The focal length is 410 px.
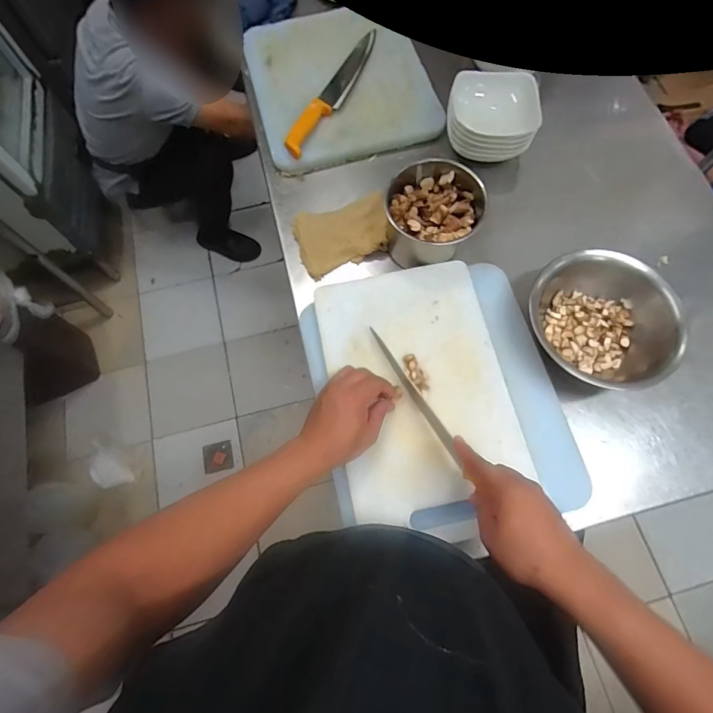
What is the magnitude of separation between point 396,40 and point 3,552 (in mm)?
1420

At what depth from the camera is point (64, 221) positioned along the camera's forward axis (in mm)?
1438

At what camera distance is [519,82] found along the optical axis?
0.717 metres

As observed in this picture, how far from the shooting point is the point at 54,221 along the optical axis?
1.393m

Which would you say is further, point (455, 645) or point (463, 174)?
point (463, 174)

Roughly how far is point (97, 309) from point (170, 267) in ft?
1.121

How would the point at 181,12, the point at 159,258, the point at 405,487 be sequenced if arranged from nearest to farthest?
1. the point at 405,487
2. the point at 181,12
3. the point at 159,258

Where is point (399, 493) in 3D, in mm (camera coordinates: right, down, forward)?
(58, 183, 551)

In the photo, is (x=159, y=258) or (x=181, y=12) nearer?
(x=181, y=12)

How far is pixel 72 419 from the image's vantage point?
4.798 feet

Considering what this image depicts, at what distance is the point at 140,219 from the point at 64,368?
2.186ft

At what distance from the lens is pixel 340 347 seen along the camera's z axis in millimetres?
624

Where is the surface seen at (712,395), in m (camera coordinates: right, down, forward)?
(0.540, 0.059, 0.623)

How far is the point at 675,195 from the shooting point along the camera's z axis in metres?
0.762

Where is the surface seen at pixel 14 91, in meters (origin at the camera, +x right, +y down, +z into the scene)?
(-1.074, -0.832, 1.292)

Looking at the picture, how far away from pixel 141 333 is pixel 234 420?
0.519 metres

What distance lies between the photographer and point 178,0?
3.411 ft

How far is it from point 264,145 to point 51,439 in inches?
51.86

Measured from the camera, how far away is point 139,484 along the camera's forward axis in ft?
4.612

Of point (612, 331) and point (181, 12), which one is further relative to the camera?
point (181, 12)

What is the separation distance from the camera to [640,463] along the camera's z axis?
59.4 centimetres

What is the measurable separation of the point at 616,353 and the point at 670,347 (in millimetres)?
77

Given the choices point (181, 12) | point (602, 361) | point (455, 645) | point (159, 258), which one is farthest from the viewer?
point (159, 258)
